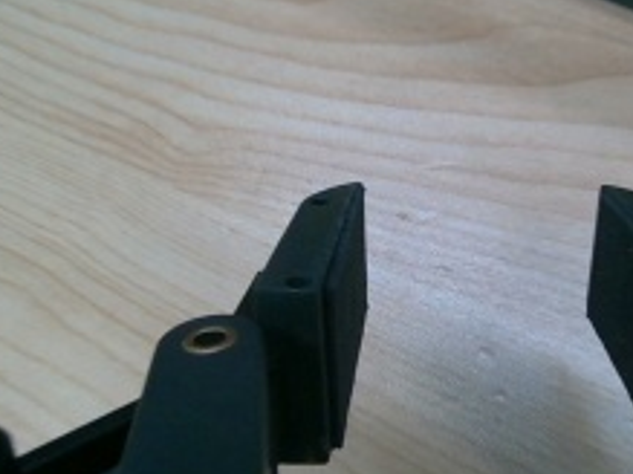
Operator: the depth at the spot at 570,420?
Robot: 11.2 cm
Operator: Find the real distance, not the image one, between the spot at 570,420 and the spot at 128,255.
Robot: 10.4 cm
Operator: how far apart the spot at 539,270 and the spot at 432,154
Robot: 4.0 cm
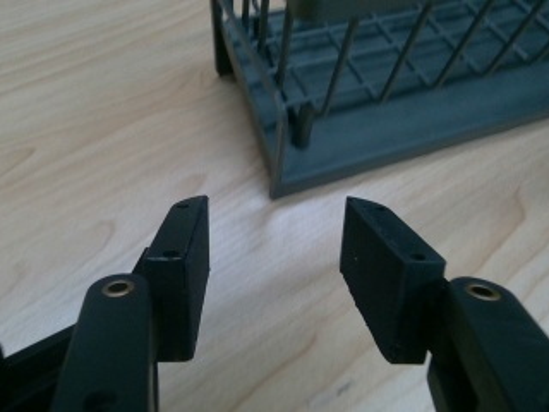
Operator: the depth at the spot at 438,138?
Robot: 20.1 cm
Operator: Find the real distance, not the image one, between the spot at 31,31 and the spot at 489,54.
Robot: 28.2 cm
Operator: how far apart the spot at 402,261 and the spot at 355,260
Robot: 2.2 cm
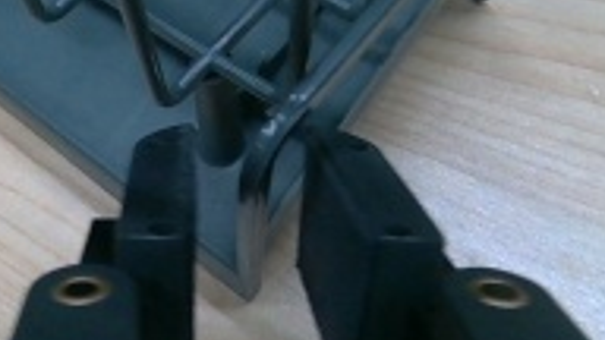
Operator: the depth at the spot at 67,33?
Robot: 14.0 cm
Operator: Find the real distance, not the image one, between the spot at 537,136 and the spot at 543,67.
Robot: 1.8 cm
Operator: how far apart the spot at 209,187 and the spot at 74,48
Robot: 4.5 cm
